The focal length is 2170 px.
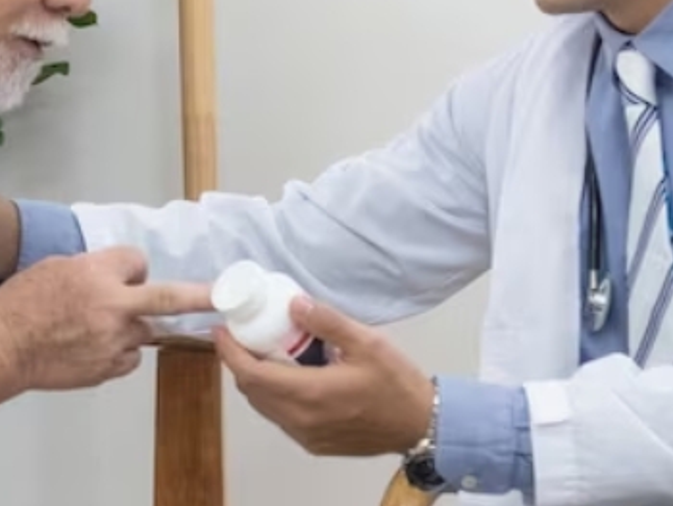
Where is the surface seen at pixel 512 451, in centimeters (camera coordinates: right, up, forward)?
(13, -15, 163)

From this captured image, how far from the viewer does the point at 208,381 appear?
207 cm

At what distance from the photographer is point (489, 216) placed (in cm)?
210

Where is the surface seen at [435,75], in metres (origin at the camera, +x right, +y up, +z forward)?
(0.13, 0.23, 2.79)

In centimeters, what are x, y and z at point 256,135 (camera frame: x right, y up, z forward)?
(-10, 15, 284)

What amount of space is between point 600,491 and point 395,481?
0.74 ft

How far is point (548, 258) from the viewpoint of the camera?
188cm

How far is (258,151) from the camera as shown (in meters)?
2.84

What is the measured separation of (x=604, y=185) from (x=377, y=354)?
1.20ft

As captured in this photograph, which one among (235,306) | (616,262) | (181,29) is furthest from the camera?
(181,29)

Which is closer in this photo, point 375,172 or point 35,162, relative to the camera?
point 375,172

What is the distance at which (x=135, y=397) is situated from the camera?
2.92 m

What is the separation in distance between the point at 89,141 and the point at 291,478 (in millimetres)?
519

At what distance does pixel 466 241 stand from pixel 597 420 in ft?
1.71

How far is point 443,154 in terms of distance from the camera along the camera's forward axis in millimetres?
2096

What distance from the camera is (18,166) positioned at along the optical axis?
288 cm

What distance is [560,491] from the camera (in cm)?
162

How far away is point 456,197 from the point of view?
2093 mm

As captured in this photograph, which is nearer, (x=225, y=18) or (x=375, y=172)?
(x=375, y=172)

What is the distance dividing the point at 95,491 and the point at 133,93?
0.55 m

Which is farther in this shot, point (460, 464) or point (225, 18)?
point (225, 18)

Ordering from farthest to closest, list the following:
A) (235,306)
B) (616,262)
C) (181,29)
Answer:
(181,29)
(616,262)
(235,306)

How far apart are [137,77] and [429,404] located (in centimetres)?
131
